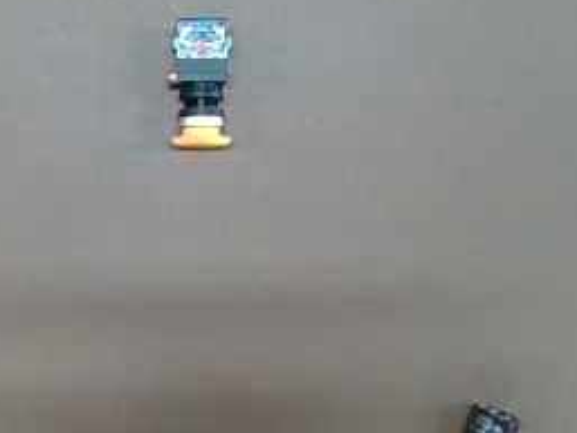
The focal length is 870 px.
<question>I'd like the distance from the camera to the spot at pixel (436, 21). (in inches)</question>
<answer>I'd estimate 23.6 in.</answer>
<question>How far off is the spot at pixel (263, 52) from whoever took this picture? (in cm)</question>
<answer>Somewhere near 58.7 cm.</answer>
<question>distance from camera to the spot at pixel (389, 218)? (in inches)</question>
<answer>Maybe 23.9 in.</answer>
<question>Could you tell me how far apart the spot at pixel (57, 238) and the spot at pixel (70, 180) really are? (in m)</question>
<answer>Looks like 0.041 m.</answer>
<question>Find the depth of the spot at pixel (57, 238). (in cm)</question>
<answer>57.7 cm.</answer>
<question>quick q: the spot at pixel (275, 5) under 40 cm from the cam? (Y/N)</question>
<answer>N</answer>
